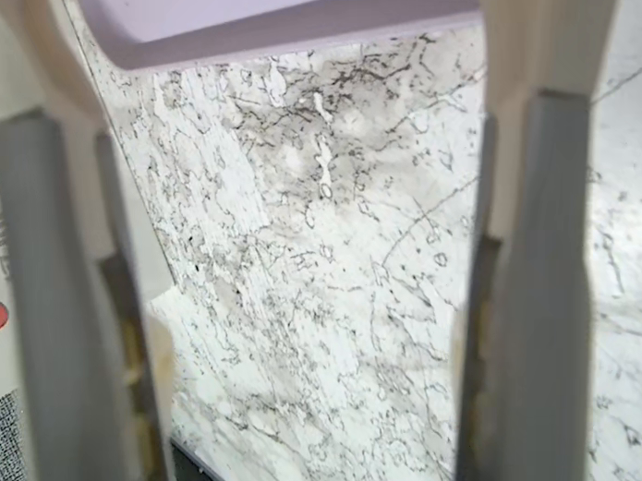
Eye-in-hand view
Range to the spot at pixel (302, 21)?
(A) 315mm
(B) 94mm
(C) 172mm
(C) 172mm
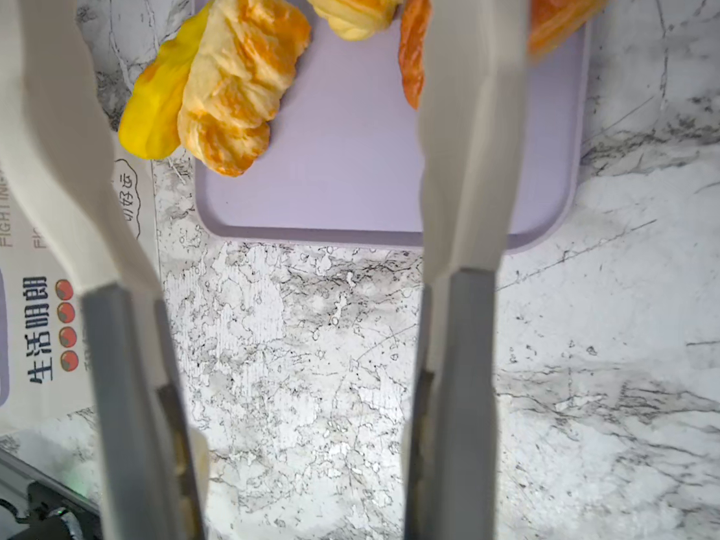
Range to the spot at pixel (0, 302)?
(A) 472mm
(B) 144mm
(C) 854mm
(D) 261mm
(D) 261mm
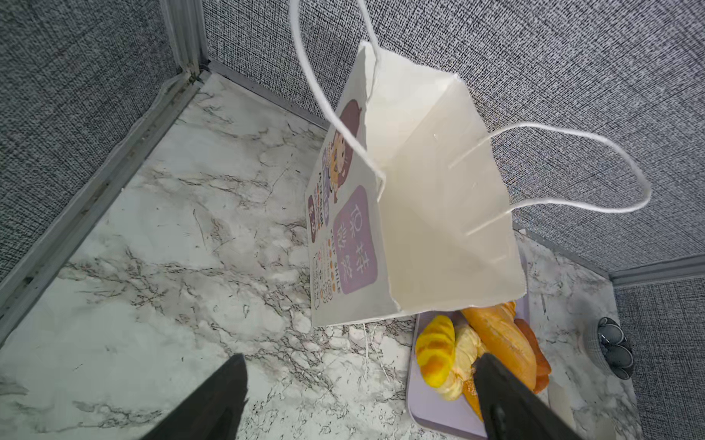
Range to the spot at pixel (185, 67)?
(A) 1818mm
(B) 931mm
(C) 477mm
(C) 477mm
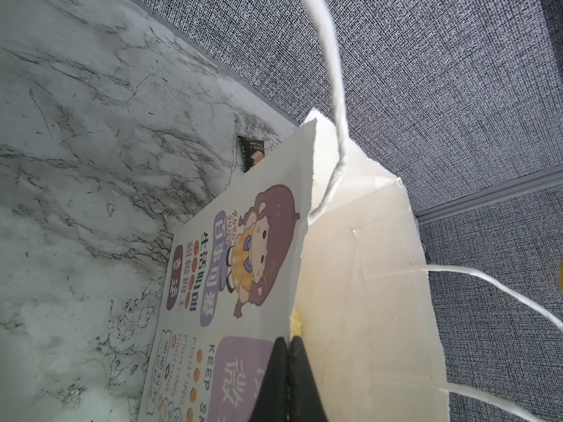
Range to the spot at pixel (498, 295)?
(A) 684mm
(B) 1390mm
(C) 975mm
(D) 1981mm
(A) 684mm
